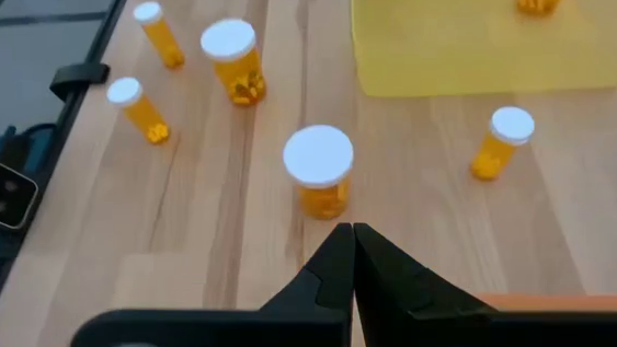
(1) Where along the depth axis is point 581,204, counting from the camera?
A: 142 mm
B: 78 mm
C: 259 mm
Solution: C
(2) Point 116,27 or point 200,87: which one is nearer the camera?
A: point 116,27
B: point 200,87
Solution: B
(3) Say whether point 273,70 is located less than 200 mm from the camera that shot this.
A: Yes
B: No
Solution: B
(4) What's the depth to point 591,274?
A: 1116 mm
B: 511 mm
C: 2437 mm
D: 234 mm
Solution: D
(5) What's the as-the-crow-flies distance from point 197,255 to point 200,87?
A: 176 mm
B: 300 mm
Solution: A
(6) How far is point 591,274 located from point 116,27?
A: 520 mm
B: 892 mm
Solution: A
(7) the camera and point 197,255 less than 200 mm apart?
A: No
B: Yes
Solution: A
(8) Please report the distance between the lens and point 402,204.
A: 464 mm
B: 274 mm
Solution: B
